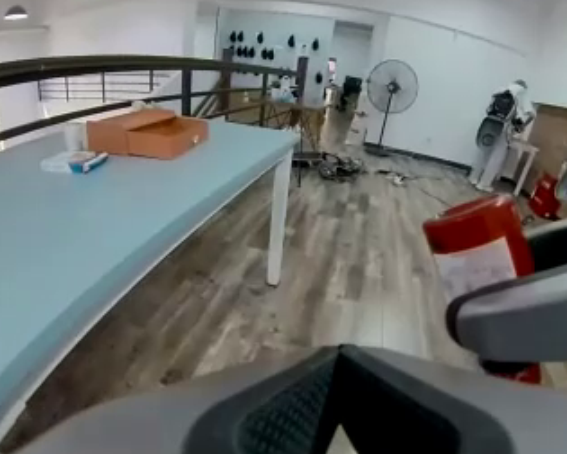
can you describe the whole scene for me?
it's a bright indoor room with white walls and a grey wood-look floor, seen from just behind a gripper. a long table with a light blue top runs along the left beside a black railing, with a few items on it. further back there's a standing fan, a tangle of cables on the floor and a row of dark objects up on the wall.

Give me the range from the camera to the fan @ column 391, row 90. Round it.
Looks like 3.6 m.

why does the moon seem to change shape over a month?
as it orbits the earth, we see different amounts of its sunlit side.

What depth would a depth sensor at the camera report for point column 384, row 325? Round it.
Depth: 1.2 m.

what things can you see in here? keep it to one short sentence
there's a blue-topped table with an orange-brown box on it, a standing fan, a black railing, some cables on the floor and a red object held by the gripper.

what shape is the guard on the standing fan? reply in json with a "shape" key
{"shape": "round"}

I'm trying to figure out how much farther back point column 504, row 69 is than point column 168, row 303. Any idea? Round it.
Depth difference is 1.7 m.

